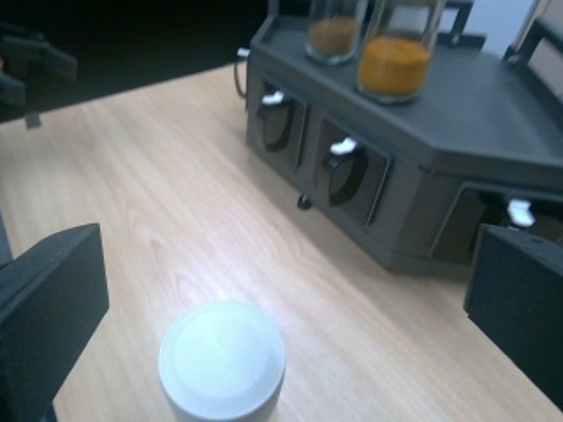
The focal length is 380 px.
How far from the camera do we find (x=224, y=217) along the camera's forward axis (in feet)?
1.599

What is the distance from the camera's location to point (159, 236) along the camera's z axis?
45.2 centimetres

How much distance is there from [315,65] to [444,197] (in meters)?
0.232

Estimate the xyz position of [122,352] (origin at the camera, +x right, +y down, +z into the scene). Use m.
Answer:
(-0.146, 0.130, 0.339)

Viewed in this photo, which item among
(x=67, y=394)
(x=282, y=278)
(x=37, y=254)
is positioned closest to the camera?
(x=37, y=254)

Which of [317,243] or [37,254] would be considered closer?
[37,254]

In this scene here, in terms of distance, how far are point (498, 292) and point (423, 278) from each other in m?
0.359

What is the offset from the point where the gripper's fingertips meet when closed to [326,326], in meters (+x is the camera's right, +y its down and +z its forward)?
(0.043, 0.104, 0.259)

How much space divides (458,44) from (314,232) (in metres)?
0.341

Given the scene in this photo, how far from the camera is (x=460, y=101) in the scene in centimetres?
44.1

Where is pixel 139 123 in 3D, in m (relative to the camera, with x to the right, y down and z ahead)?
(-0.248, -0.153, 0.653)

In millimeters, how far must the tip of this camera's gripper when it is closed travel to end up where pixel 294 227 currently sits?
371

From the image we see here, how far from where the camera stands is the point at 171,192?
512mm

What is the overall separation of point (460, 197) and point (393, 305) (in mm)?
128

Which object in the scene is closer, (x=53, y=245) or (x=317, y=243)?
(x=53, y=245)

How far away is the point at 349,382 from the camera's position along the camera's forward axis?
0.328 m

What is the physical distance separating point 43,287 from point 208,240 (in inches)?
15.51

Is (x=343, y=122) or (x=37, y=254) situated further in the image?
(x=343, y=122)

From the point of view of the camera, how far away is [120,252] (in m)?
0.430

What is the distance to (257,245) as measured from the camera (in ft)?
1.498

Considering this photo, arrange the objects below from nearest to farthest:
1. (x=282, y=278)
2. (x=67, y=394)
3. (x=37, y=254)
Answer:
(x=37, y=254) → (x=67, y=394) → (x=282, y=278)

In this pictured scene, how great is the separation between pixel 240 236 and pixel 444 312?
0.234m

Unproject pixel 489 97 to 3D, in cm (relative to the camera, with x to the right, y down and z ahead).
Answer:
(23.7, -13.0, 45.6)

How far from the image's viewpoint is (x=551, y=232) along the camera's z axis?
0.347 metres

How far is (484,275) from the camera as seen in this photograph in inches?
3.60

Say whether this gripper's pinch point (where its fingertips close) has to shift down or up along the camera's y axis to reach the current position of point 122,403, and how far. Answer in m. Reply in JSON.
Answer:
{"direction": "down", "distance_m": 0.152}

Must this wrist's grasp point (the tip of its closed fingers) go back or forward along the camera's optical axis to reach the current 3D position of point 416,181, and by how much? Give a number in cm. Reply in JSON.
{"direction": "forward", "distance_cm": 22.6}
